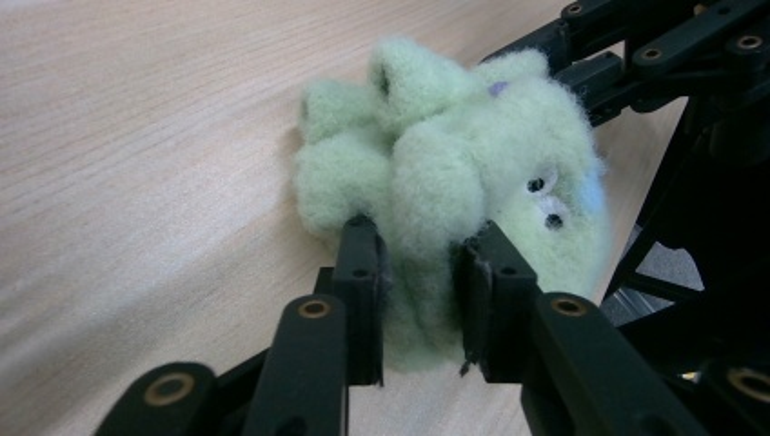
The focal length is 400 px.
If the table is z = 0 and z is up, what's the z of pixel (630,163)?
Approx. 0.000 meters.
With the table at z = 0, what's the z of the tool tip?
Approx. 0.015 meters.
